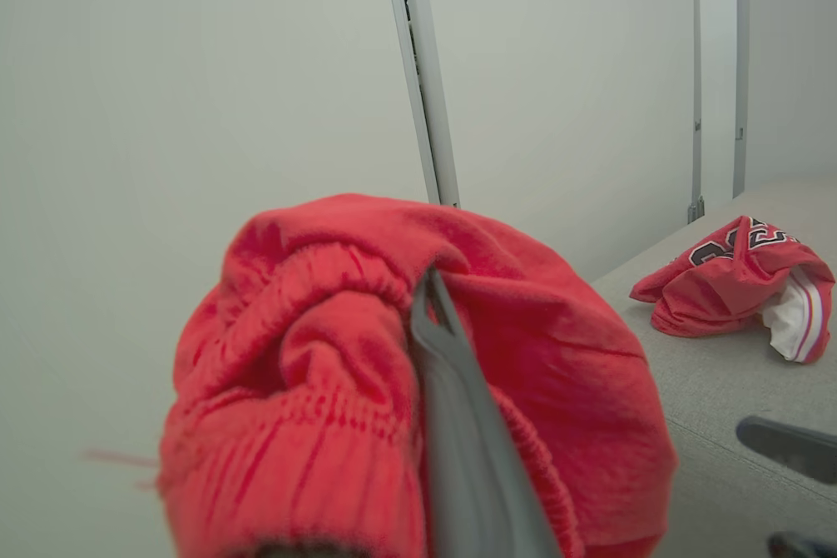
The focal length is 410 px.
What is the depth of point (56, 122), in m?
0.461
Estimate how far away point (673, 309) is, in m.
0.510
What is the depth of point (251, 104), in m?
0.580
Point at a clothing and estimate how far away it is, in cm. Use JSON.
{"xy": [749, 276], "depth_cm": 42.7}
